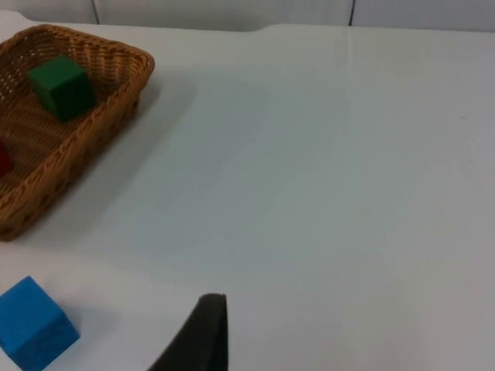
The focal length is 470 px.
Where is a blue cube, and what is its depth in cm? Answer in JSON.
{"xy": [36, 330], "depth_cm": 36.1}
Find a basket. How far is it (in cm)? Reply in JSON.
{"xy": [43, 178], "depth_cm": 44.1}
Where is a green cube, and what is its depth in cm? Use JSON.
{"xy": [59, 81], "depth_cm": 53.6}
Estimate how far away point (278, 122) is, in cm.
58.1
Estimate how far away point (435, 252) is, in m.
0.457
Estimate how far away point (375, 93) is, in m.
0.614
